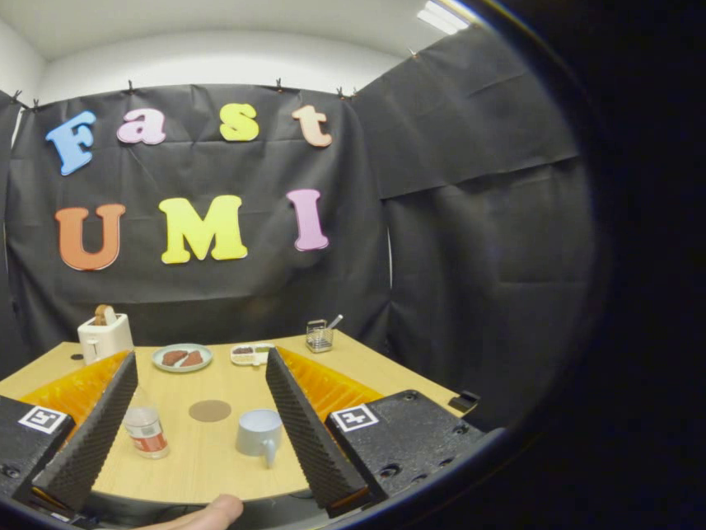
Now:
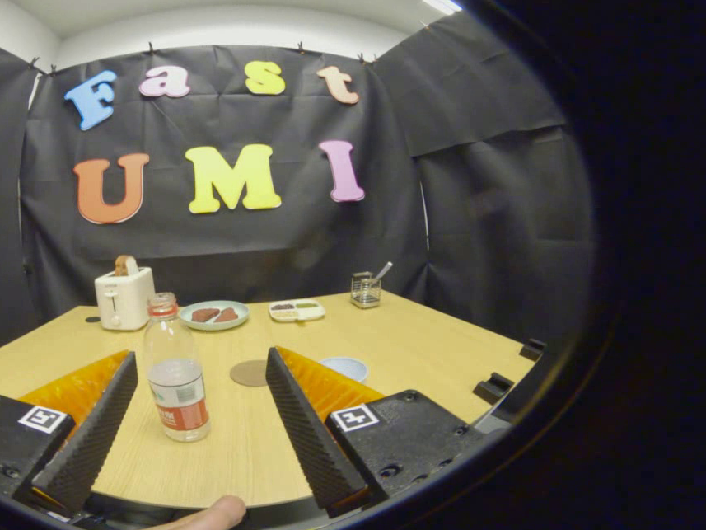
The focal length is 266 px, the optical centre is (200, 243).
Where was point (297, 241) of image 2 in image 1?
[261, 290]
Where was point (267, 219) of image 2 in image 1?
[233, 269]
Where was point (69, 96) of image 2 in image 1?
[50, 136]
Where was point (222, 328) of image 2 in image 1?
[187, 371]
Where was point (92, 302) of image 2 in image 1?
[76, 340]
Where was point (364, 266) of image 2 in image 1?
[321, 314]
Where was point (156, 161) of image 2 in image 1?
[132, 211]
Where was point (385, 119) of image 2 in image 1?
[358, 160]
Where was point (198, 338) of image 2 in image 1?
[165, 378]
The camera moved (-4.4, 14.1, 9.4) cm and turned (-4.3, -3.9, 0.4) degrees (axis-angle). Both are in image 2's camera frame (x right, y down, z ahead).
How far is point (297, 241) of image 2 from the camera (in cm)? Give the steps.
In image 1: (261, 290)
Lens distortion: too large to triangulate
Depth by eye ~ 96.2 cm
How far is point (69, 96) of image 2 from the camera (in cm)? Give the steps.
In image 1: (50, 136)
Lens distortion: too large to triangulate
Depth by eye ~ 102.1 cm
